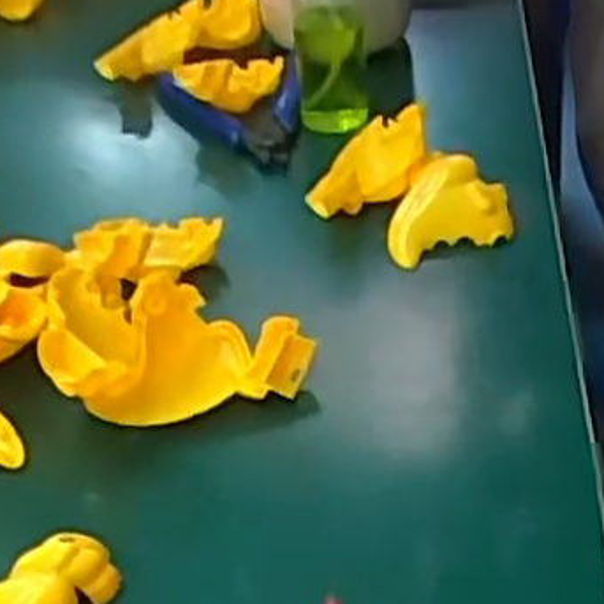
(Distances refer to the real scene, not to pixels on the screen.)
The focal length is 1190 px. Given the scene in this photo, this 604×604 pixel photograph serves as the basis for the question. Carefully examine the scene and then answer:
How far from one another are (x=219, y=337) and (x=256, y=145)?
0.169m

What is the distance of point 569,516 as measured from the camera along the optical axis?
1.305 feet

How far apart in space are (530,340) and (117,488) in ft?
0.571

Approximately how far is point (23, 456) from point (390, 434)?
129mm

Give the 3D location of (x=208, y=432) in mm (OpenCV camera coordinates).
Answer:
(-33, 47, 429)

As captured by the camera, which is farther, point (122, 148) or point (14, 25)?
point (14, 25)

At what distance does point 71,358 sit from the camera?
0.413 meters

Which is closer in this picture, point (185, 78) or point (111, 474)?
point (111, 474)

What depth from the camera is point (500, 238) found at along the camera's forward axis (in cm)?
52.1

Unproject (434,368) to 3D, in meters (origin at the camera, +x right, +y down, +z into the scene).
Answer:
(0.052, 0.026, 0.467)

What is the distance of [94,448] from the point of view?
16.74 inches

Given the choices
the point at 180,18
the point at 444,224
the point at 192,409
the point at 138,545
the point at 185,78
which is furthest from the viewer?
the point at 180,18

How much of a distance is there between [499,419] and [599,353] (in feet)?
3.812

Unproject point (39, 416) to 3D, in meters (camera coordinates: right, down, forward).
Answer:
(-0.092, 0.041, 0.430)

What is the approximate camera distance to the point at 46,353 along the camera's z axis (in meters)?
0.413

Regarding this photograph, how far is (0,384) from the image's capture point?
17.47 inches

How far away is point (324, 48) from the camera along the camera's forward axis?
0.619 m

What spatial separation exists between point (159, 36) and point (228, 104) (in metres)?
0.089

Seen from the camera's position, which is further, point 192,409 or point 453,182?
point 453,182

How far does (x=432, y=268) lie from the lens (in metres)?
0.516

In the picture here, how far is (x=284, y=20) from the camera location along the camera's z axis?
0.678 m

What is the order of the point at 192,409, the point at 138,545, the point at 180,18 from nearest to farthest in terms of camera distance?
the point at 138,545, the point at 192,409, the point at 180,18

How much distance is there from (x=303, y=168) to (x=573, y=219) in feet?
3.485
